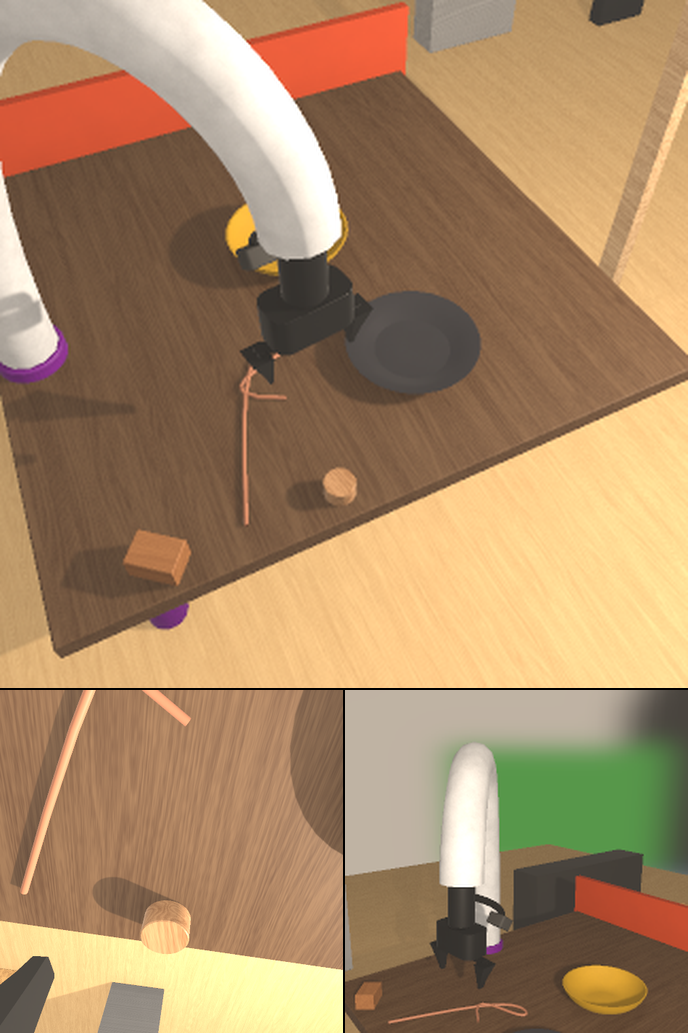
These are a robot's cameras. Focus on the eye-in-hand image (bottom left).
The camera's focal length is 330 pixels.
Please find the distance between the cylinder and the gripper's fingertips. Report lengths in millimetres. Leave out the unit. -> 130
